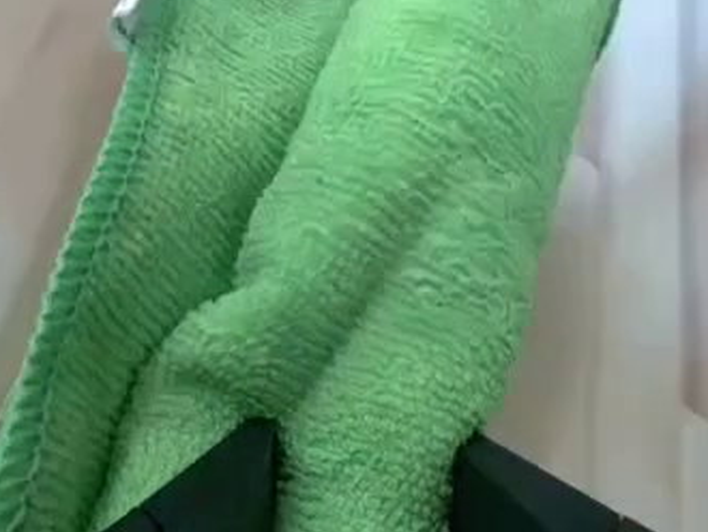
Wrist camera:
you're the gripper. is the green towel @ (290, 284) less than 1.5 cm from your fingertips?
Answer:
No
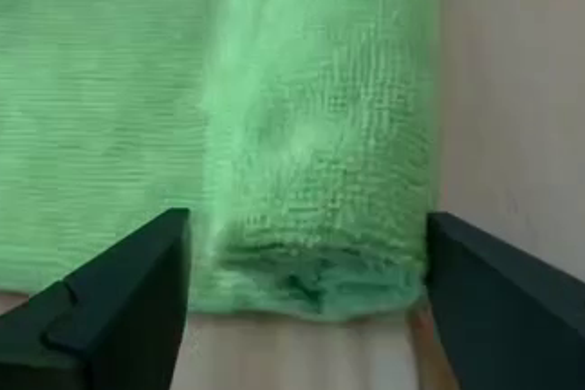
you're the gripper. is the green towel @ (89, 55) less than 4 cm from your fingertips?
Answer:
No
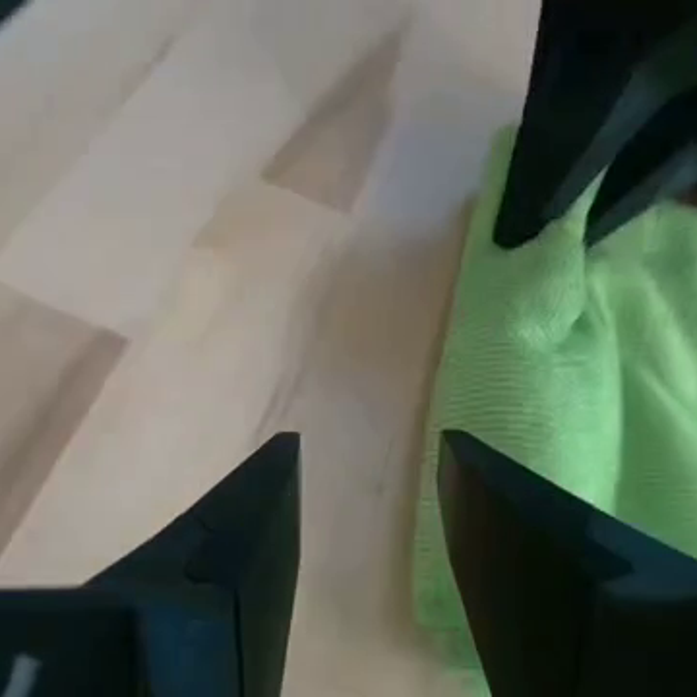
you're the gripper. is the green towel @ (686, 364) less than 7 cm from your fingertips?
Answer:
No
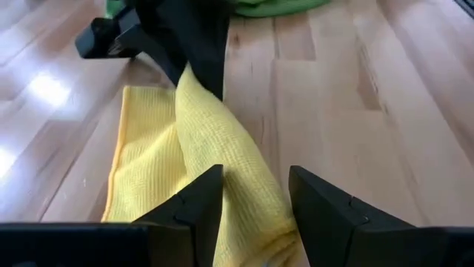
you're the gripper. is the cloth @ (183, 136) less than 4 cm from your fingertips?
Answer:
No
